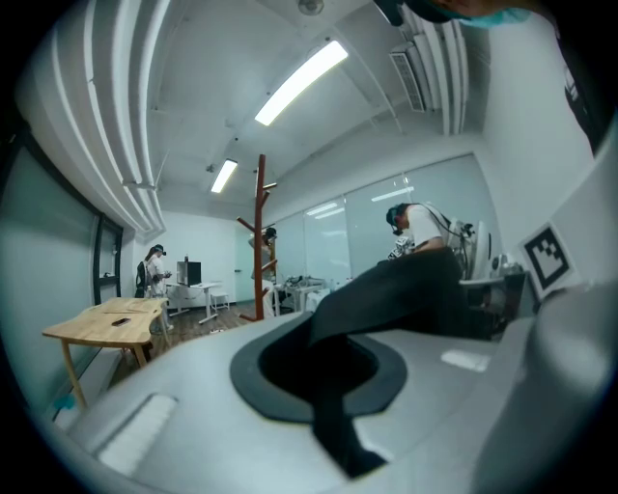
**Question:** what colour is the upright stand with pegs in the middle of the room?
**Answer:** reddish brown

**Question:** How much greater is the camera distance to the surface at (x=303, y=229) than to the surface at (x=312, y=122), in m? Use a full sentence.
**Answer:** The surface at (x=303, y=229) sits deeper in the scene than the surface at (x=312, y=122), by 1.29 m.

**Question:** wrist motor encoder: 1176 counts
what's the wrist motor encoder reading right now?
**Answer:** 1176 counts

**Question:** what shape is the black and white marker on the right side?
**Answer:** it's a square, seen tilted at an angle.

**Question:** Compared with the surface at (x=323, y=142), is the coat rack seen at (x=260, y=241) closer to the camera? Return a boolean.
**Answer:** true

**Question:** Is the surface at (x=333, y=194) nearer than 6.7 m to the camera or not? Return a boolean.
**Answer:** true

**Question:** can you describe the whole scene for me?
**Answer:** it's a wide fisheye view of a bright white room with long ceiling lights and pale glassy panels along the walls. a few people are standing around, with a wooden table on the left and desks with equipment further back. a grey surface with a dark, strap-like shape fills the foreground.

